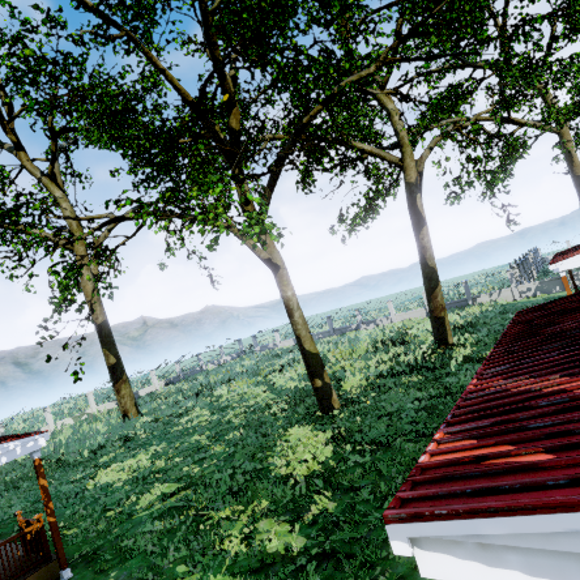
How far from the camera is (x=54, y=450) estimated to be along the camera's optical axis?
22.3 m

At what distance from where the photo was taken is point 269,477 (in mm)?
11287

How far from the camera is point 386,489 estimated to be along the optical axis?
9058mm

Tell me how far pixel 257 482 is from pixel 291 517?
1862 mm

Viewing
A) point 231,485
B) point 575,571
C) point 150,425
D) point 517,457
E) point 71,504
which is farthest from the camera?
point 150,425

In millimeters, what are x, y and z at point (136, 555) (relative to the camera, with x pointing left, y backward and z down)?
(3449, -9222, 5911)

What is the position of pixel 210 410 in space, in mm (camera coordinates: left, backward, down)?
(4456, -23021, 6667)

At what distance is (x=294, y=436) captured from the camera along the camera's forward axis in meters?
14.4

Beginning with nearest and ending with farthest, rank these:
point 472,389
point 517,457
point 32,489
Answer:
point 517,457
point 472,389
point 32,489

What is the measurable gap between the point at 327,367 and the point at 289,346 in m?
19.6

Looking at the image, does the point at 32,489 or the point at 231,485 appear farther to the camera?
the point at 32,489

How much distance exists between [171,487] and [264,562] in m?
6.13

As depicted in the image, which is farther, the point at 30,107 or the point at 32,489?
the point at 32,489

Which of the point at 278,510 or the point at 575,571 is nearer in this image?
the point at 575,571

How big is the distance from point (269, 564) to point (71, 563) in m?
5.44

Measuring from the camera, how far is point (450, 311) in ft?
109

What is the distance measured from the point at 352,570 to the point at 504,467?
18.9 feet

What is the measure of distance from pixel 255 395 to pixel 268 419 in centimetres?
666

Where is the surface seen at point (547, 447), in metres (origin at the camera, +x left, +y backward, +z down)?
(-1.32, -2.25, 0.81)

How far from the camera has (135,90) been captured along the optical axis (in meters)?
25.5

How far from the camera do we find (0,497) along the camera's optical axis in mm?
17102

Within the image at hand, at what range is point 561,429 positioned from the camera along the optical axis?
239cm

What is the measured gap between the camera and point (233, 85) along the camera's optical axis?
54.7ft
